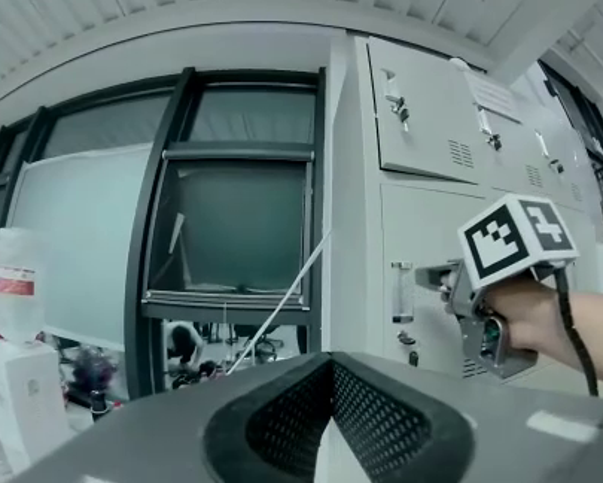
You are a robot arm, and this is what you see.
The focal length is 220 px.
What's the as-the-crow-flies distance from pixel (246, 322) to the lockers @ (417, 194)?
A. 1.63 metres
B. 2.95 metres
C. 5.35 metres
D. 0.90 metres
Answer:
D.
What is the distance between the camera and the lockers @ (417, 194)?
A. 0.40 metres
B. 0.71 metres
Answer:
A.
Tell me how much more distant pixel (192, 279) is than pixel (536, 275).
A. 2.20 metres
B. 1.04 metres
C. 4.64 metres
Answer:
B.
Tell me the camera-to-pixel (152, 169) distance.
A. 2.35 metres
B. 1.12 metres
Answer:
B.
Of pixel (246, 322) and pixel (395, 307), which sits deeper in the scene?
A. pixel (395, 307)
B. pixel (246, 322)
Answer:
B.
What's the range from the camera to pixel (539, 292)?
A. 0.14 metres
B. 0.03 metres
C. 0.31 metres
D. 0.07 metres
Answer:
A.
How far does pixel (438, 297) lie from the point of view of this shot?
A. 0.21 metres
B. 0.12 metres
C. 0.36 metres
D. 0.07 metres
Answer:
C.
